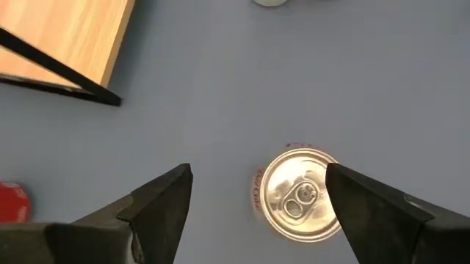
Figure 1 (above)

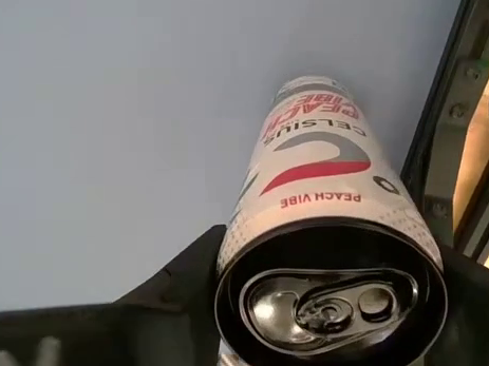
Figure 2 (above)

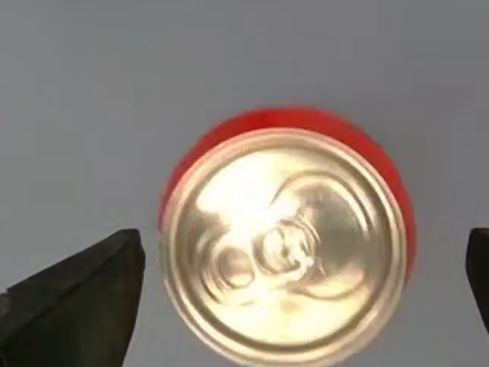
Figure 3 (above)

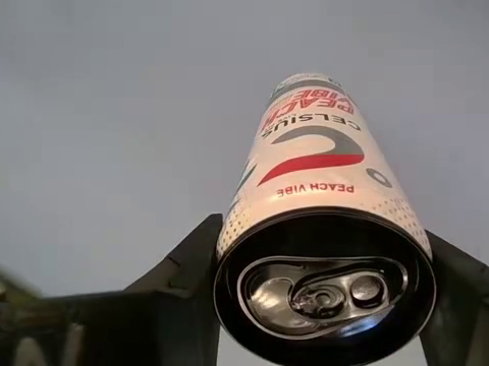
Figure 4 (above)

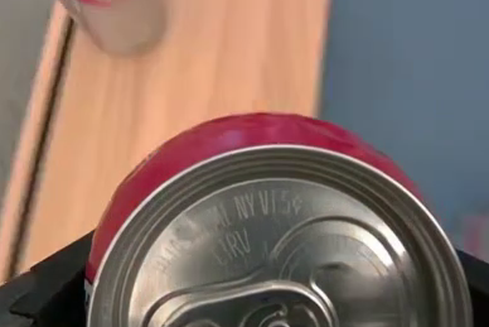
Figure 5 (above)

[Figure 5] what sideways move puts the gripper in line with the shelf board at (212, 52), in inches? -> left by 0.5 inches
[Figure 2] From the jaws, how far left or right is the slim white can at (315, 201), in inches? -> left by 0.2 inches
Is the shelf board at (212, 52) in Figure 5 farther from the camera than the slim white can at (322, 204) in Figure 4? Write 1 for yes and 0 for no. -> 1
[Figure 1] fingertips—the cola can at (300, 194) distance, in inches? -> 1.8 inches
